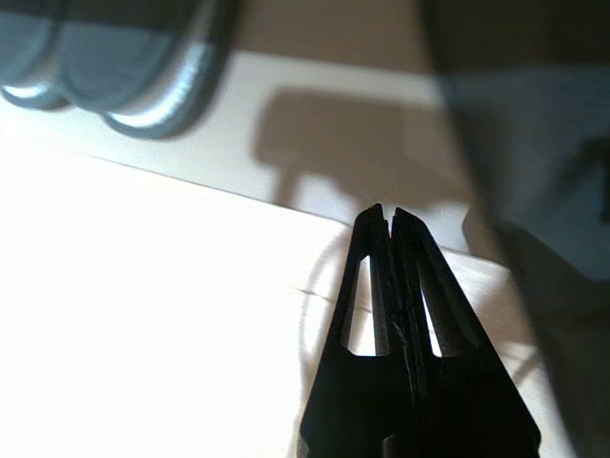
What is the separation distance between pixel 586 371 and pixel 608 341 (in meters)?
0.017

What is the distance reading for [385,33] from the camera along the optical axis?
185mm

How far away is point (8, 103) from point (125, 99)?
0.113 meters

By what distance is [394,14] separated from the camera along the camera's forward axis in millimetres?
184

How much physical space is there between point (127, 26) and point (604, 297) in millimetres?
251

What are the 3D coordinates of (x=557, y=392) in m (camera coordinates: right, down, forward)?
(0.120, 0.078, 0.194)

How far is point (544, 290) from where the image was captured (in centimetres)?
19.6

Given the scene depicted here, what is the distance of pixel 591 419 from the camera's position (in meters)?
0.186

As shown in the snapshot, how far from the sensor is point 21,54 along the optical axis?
24.6 cm

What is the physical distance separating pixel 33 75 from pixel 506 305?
10.66 inches

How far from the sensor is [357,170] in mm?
189

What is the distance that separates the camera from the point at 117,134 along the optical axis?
24.6cm

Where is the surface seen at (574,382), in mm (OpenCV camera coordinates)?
(127, 72, 191)

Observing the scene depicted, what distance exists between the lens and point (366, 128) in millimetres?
188

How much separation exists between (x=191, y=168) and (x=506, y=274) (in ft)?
0.536

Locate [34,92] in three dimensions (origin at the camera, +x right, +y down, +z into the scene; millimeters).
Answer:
(-145, -74, 255)

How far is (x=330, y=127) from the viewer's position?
0.194 metres
